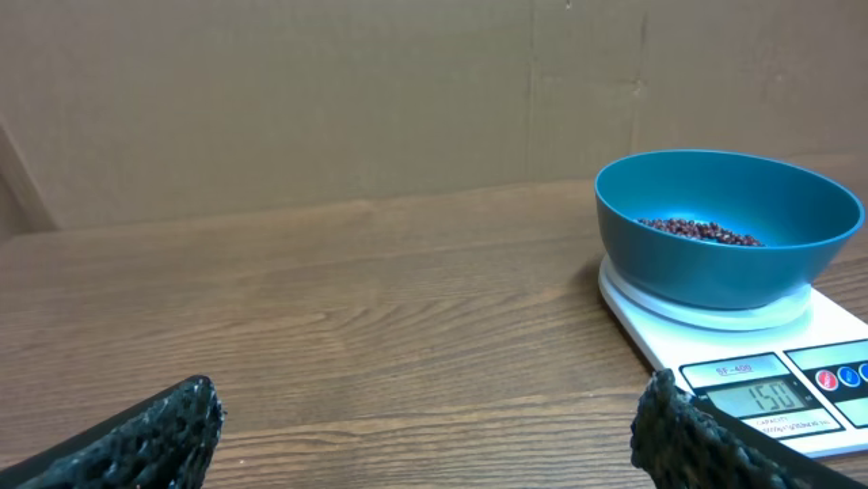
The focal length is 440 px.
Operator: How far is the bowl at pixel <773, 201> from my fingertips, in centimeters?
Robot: 38.6
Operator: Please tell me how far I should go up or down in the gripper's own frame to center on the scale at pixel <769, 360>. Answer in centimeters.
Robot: down 12.0
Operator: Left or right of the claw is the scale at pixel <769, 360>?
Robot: right
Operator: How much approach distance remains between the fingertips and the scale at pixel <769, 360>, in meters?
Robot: 0.153
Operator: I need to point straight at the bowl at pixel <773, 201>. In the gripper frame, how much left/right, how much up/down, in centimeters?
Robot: right 27.6; down 5.2
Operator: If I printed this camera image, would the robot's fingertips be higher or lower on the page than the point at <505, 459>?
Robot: higher
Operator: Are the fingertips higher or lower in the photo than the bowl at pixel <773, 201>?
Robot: lower
